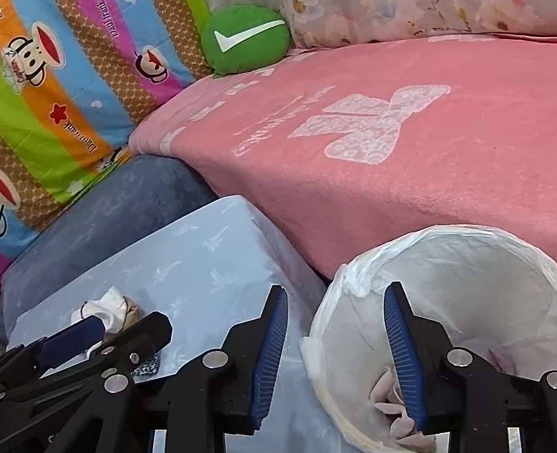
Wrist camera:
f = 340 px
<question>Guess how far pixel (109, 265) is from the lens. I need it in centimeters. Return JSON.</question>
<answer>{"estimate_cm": 58.9}</answer>
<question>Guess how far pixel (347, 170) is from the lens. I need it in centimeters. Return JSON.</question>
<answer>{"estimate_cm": 44.0}</answer>
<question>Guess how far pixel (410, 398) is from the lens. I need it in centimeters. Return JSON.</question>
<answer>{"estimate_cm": 7.5}</answer>
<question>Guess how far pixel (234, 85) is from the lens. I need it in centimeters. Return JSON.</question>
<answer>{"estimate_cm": 103.8}</answer>
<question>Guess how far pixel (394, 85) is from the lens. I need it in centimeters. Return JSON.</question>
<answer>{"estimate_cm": 60.1}</answer>
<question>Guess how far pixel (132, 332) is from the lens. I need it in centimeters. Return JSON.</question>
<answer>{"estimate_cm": 14.9}</answer>
